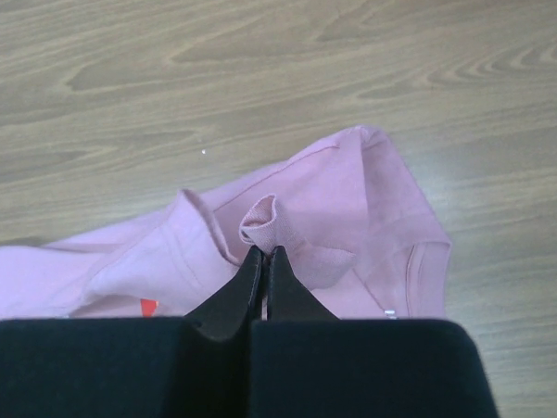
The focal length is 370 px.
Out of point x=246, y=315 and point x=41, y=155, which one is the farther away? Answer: Point x=41, y=155
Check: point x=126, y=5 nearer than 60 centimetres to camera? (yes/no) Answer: Yes
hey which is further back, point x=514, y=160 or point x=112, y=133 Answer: Point x=112, y=133
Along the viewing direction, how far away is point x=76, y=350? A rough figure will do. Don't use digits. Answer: Three centimetres
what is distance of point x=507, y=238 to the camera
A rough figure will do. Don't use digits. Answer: Twenty-eight centimetres
